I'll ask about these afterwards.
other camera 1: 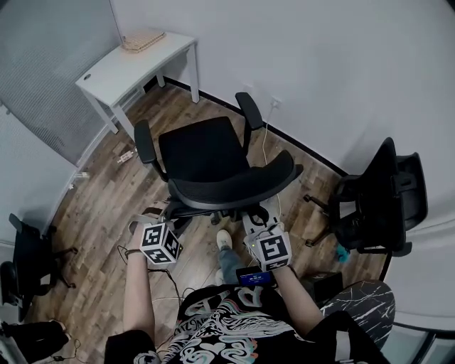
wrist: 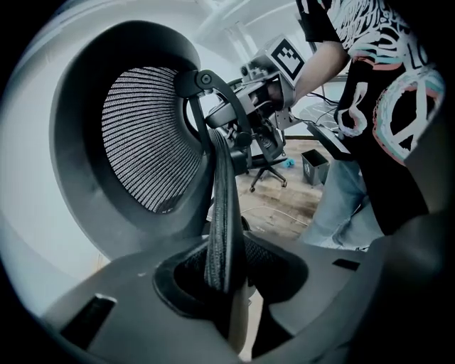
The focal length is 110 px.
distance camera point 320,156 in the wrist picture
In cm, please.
88.6 cm.
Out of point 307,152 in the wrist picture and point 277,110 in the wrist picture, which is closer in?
Point 277,110 in the wrist picture.
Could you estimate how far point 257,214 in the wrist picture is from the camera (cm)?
109.5 cm.
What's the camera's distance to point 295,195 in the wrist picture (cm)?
103.5 cm.
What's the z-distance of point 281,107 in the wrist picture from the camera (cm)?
15.4 cm.
